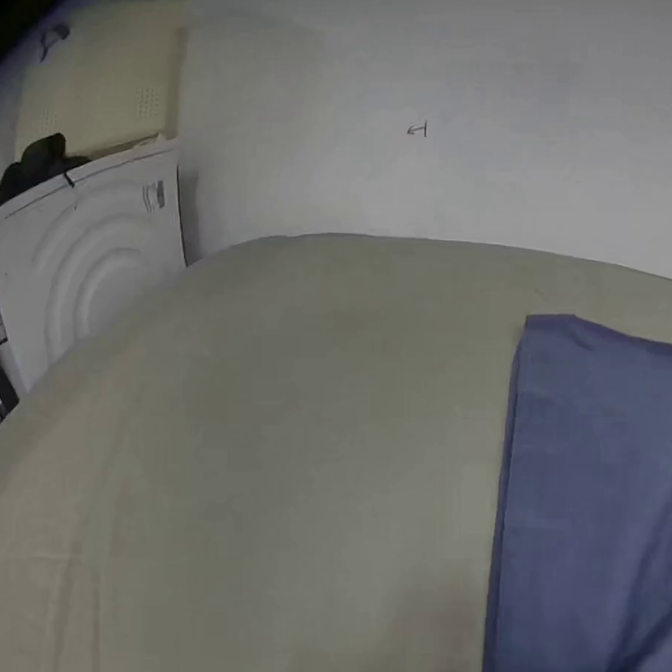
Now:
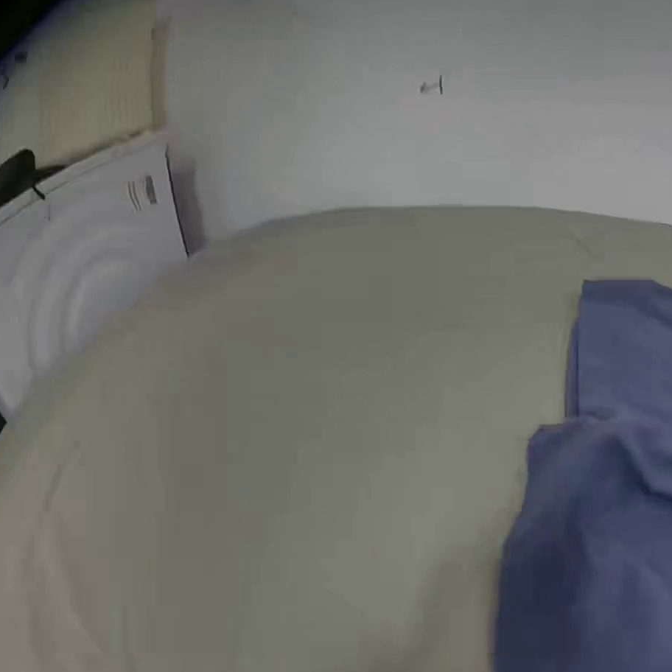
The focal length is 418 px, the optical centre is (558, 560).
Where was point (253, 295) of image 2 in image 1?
[276, 305]
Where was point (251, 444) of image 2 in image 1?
[310, 405]
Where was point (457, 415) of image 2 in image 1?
[444, 396]
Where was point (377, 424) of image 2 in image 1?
[395, 399]
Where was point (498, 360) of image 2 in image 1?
[468, 367]
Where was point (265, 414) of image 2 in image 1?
[316, 388]
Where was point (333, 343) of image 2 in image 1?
[355, 348]
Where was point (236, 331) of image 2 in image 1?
[272, 332]
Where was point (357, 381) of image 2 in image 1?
[378, 374]
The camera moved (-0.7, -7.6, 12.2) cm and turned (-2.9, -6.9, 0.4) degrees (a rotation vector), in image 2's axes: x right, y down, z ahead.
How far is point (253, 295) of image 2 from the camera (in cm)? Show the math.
In image 1: (276, 305)
Lens distortion: too large to triangulate
Estimated depth ≈ 29.2 cm
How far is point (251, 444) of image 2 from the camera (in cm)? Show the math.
In image 1: (310, 405)
Lens distortion: too large to triangulate
Estimated depth ≈ 16.7 cm
